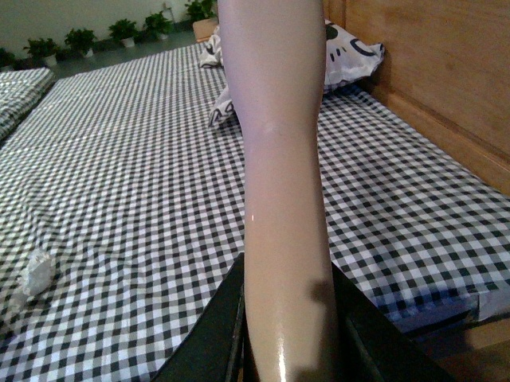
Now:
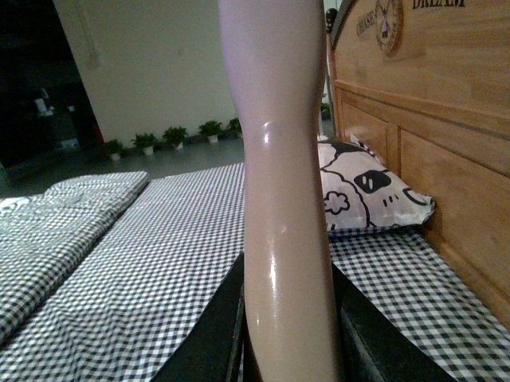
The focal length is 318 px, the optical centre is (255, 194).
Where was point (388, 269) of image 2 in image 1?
[339, 125]
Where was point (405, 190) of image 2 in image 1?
[352, 41]
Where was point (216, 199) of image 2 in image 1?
[142, 88]
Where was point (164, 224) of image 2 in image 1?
[82, 118]
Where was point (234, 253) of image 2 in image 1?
[171, 134]
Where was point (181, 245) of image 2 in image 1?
[107, 135]
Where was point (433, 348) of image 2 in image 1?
[390, 183]
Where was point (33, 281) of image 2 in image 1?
out of view
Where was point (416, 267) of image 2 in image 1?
[366, 119]
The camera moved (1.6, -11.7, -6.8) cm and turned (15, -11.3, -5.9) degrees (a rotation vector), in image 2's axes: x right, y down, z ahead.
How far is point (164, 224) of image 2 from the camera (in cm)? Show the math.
In image 1: (82, 118)
Lens distortion: small
With the camera's turn undone = (82, 118) rotated by (-15, 11.3, 5.9) degrees = (164, 193)
Parallax in y = 193 - 224 = -31 px
Pixels from centre = 193 - 194 = -1 px
Depth = (focal length · move down - pixels from centre · move ahead) / parallax = (318 · (-11.7) - (-1) · (-6.8)) / (-31) = (-3720.6 - 6.8) / (-31) = -3727.4 / (-31) = 120.2 cm
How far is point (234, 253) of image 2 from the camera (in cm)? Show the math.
In image 1: (171, 134)
Lens distortion: small
With the camera's turn undone = (171, 134) rotated by (-15, 11.3, 5.9) degrees = (239, 214)
Parallax in y = 214 - 253 = -39 px
Pixels from centre = 214 - 194 = 20 px
Depth = (focal length · move down - pixels from centre · move ahead) / parallax = (318 · (-11.7) - 20 · (-6.8)) / (-39) = (-3720.6 - (-136)) / (-39) = -3584.6 / (-39) = 91.9 cm
